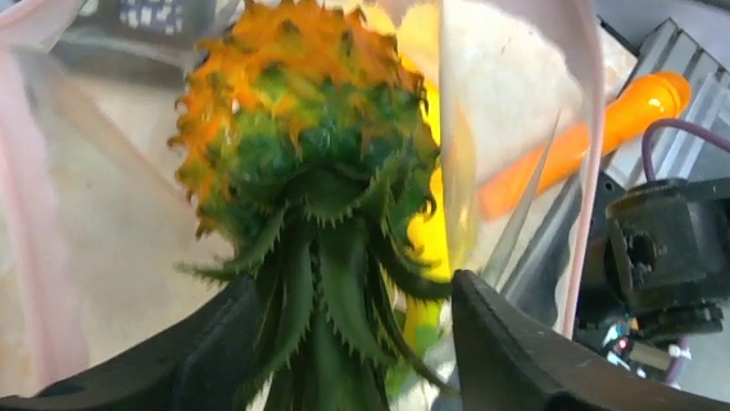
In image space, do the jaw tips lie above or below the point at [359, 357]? above
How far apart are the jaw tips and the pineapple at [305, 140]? 4.7 cm
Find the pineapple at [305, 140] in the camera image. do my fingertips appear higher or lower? lower
